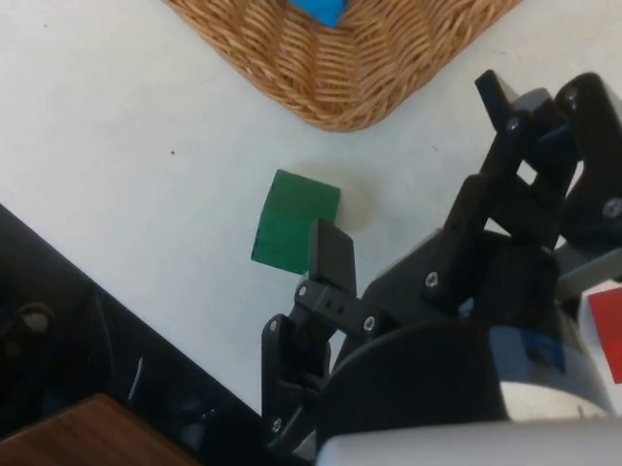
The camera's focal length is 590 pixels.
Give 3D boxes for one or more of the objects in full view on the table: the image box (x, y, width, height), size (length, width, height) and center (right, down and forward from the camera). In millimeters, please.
- green block: [251, 170, 89, 105], [48, 48, 51], [-10, -9, 424] mm

